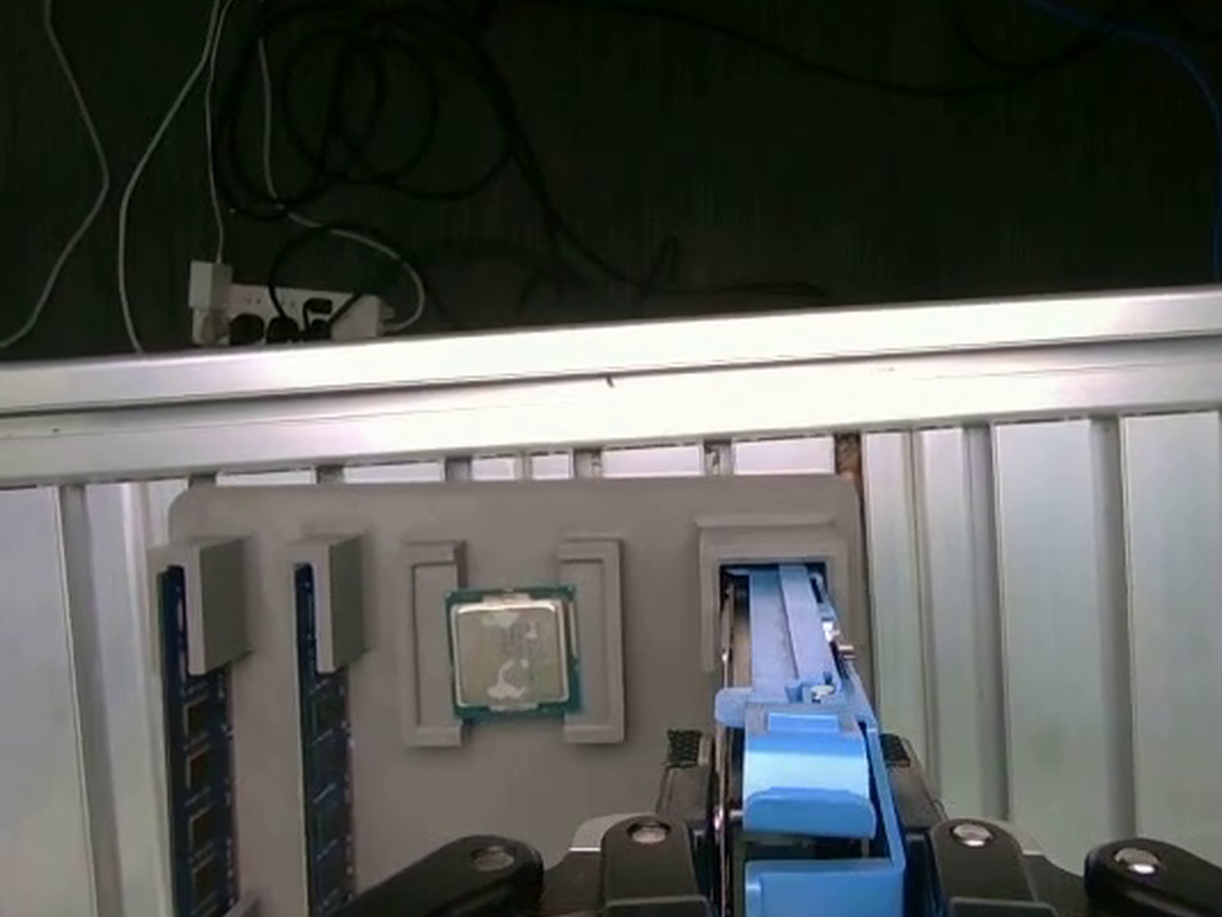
**Question:** If the disk and the processor were accidentally swapped, on which side of the processor would the disk then be, left or right?
**Answer:** Left.

**Question:** If a robot mixed up left and right and fetched what it thought was the right one of the processor and the disk in this image, which would it bring, the disk or the processor?
**Answer:** The processor.

**Question:** If the only one of the processor and the disk left unmoved is the one nearest the lens, is the processor left unmoved?
**Answer:** No.

**Question:** If pixel size alone were used to judge real size, would that method underestimate or overestimate the processor relative to the disk?
**Answer:** Underestimate.

